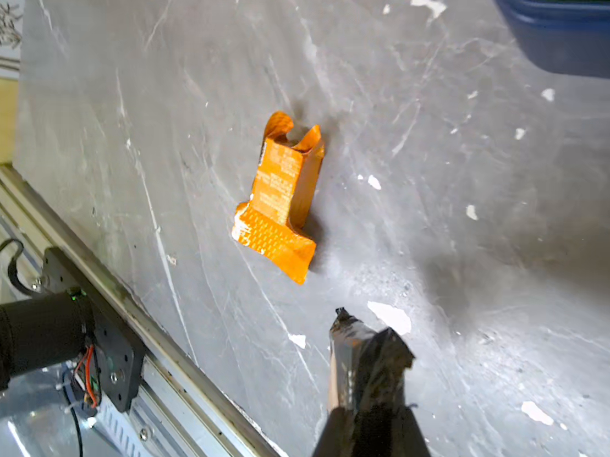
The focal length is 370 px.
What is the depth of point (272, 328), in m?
0.244
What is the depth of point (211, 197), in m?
0.271
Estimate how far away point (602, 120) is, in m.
0.145
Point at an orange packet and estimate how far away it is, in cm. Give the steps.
Pixel: (270, 218)
Edge pixels: (266, 257), (312, 128)
Size in pixels = √((312 - 266)² + (257 - 128)²) = 137 px
Real size ≈ 7.8 cm
Depth = focal length × real size / size in pixels = 370 × 7.8 / 137 = 21.1 cm
